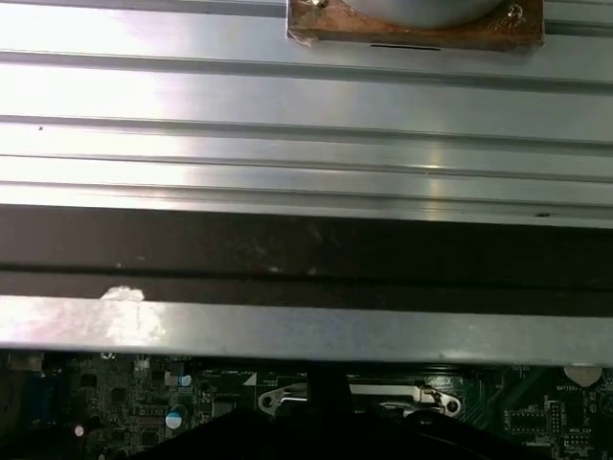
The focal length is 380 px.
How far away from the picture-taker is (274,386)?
19.2 centimetres

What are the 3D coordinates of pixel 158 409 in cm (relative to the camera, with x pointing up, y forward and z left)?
(-8.8, 18.9, 7.3)

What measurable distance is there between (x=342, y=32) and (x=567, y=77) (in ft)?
0.482

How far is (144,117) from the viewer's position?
0.228 metres

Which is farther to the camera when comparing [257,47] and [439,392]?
[257,47]

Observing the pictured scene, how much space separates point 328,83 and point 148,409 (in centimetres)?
20.8

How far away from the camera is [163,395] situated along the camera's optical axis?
7.48 inches

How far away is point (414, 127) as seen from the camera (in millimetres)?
234

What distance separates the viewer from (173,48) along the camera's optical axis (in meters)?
0.232

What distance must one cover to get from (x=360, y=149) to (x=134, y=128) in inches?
5.42

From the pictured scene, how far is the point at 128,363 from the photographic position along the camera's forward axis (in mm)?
191

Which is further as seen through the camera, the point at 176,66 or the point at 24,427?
the point at 176,66

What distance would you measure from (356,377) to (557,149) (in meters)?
0.189

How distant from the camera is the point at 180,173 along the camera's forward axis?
0.746 feet

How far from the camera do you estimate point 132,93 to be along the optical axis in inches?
9.03

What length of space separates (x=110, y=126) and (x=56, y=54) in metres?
0.057

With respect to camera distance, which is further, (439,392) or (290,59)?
(290,59)

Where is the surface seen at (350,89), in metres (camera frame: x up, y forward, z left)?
(0.089, 0.234, -0.028)

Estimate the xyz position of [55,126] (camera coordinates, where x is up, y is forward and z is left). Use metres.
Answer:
(0.065, 0.227, 0.150)

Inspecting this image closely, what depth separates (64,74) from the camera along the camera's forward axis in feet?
0.751

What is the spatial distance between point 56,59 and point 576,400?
1.156 ft
